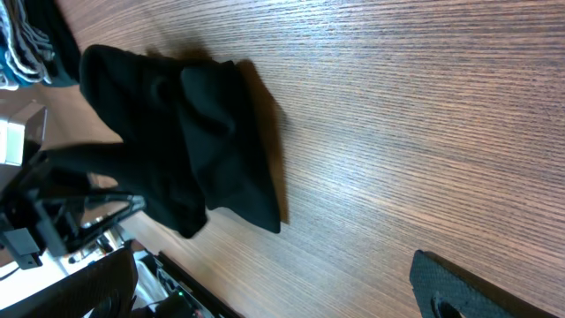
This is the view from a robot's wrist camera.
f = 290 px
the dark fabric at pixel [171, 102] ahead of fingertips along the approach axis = 159 mm
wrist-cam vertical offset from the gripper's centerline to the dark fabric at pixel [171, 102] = 15 mm up
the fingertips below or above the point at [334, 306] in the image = Above
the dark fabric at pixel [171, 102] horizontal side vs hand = Left
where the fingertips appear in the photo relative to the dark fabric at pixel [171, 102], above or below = Below
